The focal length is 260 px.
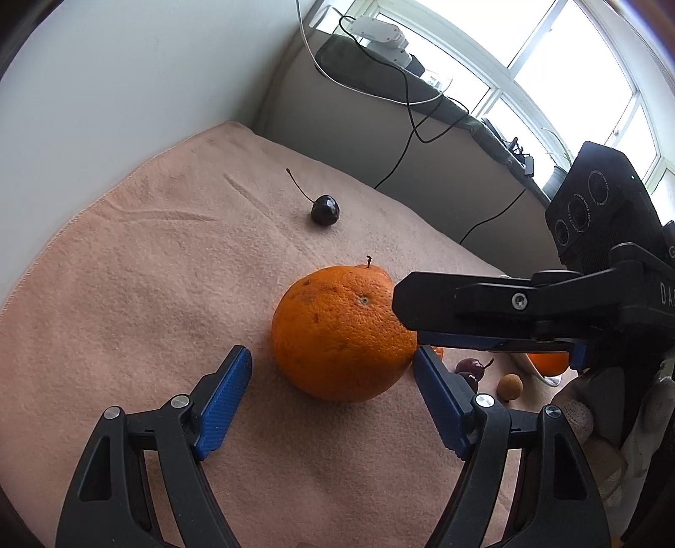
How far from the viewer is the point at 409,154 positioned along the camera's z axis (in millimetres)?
424

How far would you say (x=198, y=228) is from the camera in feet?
0.521

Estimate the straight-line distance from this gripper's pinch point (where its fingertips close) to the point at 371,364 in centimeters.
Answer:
3.3

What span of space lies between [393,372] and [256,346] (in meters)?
0.070

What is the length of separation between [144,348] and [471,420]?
0.448 ft

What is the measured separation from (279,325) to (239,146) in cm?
24.1

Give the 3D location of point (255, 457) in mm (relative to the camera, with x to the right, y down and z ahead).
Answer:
(-34, 79, 92)

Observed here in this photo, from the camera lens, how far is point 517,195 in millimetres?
448

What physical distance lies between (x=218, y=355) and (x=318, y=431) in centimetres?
6.2

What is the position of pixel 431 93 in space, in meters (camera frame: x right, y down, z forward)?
(0.175, -0.329, 0.343)

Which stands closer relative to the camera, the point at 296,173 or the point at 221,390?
the point at 221,390

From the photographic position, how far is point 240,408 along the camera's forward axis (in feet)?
0.342

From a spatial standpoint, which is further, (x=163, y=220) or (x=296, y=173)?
(x=296, y=173)

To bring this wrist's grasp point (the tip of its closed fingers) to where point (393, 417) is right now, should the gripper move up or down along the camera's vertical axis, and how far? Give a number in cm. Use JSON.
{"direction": "down", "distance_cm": 4.8}

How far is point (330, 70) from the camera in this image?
33.1 cm

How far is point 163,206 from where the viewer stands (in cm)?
15.2

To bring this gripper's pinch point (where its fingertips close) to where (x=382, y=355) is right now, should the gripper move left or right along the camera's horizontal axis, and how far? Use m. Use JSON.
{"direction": "right", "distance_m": 0.021}

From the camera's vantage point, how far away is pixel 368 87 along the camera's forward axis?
1.144 ft

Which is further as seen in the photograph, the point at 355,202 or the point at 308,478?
the point at 355,202

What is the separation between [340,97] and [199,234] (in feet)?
1.218

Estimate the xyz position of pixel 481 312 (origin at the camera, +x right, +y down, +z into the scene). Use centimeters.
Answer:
(4.2, 0.9, 6.4)

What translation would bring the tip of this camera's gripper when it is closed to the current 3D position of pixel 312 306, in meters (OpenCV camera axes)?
(-0.008, -0.024, -0.021)

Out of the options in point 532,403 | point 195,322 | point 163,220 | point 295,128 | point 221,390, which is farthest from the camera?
point 295,128

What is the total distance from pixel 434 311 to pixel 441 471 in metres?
0.130

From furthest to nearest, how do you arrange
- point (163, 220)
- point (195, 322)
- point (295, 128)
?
point (295, 128), point (163, 220), point (195, 322)

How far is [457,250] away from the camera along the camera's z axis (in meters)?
0.366

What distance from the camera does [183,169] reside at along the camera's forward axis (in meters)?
0.186
